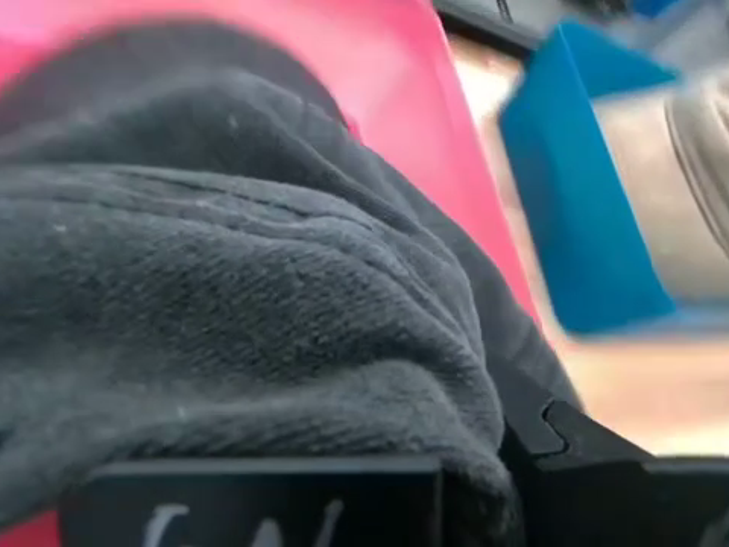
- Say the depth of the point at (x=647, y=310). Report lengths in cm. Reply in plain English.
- 21.8 cm.
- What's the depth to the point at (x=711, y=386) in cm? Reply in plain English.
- About 31.8 cm.
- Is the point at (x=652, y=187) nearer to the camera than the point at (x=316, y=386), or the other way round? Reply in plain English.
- The point at (x=316, y=386) is nearer.
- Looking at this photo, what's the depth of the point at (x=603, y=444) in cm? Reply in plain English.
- The camera is 5.9 cm from the point at (x=603, y=444).
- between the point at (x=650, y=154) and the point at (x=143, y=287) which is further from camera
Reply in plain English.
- I'd go with the point at (x=650, y=154).
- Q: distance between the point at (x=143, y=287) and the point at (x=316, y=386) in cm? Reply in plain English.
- My estimate is 2.6 cm.
